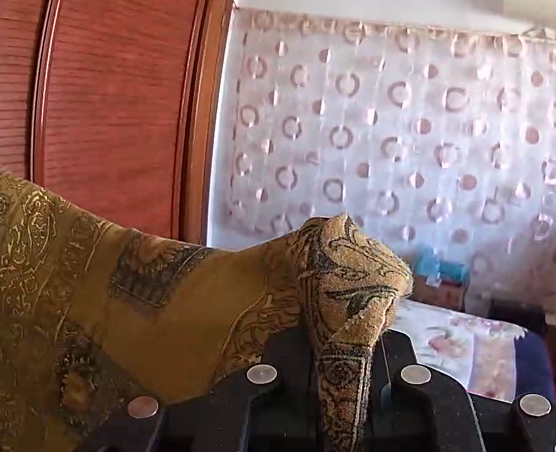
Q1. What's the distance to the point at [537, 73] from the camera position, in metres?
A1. 1.578 m

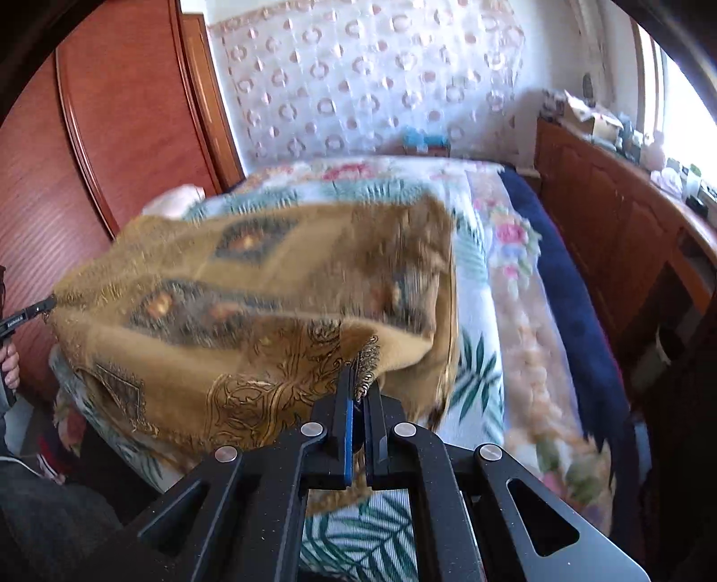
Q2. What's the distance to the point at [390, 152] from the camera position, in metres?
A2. 1.804 m

